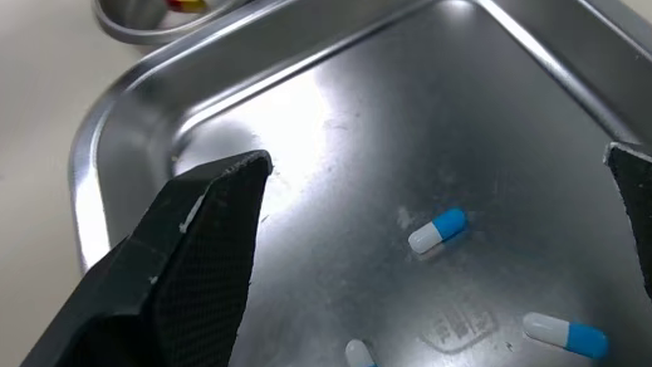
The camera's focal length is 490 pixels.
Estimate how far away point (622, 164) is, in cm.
9.6
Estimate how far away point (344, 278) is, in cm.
16.5
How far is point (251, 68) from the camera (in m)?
0.221
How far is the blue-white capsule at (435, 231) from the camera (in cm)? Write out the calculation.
Physical span ≈ 2.1 cm
Opposite edges: (410, 246), (463, 215)
Apparent span = sqrt((463 - 410)^2 + (246 - 215)^2) = 61 px
Distance from the camera = focal length * physical span / apparent span = 490 * 2.1 / 61 = 16.9 cm
